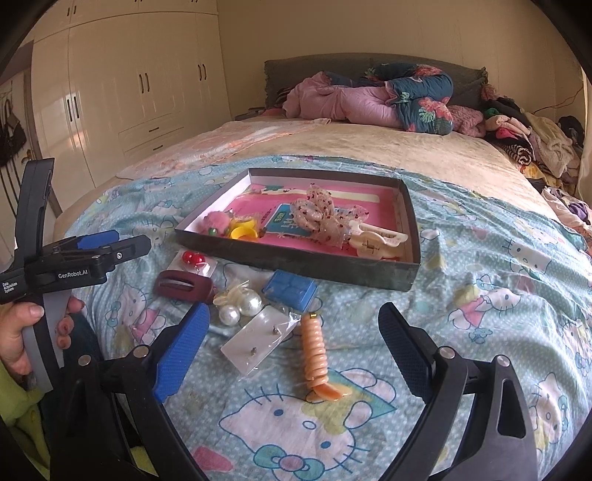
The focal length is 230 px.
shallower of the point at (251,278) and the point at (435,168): The point at (251,278).
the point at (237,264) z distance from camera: 261 millimetres.
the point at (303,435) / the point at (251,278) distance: 170 millimetres.
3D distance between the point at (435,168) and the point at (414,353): 610 millimetres.
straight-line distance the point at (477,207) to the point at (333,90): 1208 millimetres.
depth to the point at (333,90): 1154 millimetres.
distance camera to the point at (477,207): 327 millimetres.
